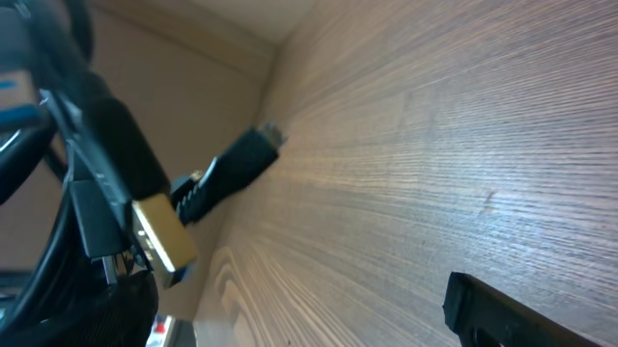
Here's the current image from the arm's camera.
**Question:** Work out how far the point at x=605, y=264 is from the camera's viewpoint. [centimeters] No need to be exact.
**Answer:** Approx. 14 centimeters.

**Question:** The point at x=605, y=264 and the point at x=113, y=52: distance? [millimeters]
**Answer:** Approx. 904 millimeters.

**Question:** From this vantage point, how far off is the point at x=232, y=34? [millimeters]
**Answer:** Approx. 824 millimeters.

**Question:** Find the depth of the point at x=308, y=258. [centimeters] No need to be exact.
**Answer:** Approx. 37 centimeters.

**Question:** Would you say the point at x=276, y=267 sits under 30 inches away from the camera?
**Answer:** Yes.

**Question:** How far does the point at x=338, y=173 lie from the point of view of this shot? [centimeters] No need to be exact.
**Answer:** Approx. 37 centimeters.

